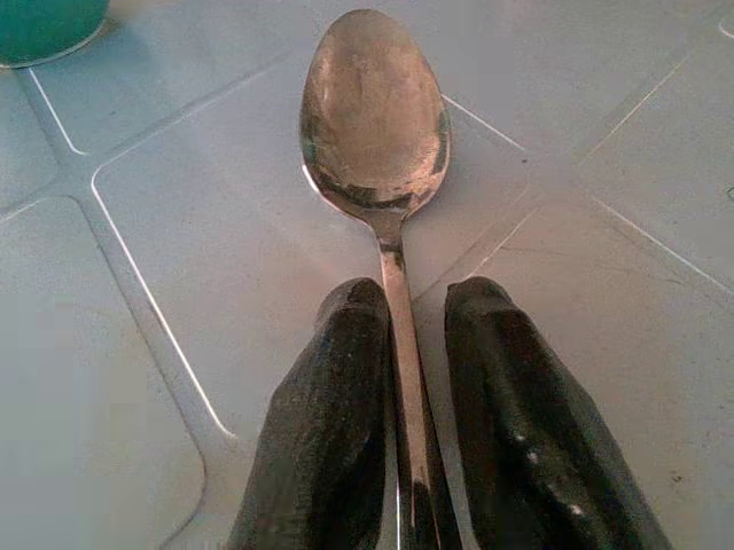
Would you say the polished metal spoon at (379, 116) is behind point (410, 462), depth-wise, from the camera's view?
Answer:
yes
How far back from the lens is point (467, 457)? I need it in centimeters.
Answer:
7.3 centimeters
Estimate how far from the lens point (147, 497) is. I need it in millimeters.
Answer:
89 millimeters
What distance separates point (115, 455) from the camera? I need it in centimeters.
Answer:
9.4 centimeters
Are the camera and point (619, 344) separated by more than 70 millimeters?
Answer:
yes
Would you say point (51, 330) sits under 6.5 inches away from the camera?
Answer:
yes
